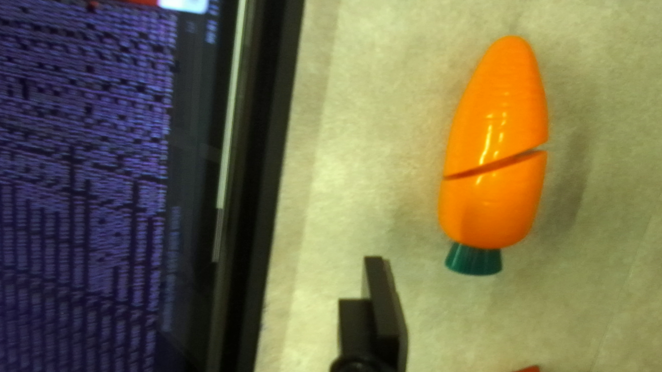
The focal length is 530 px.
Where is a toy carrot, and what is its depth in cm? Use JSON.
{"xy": [493, 201], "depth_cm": 17.9}
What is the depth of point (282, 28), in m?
0.174
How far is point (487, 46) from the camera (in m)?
0.191
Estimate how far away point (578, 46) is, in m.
0.199
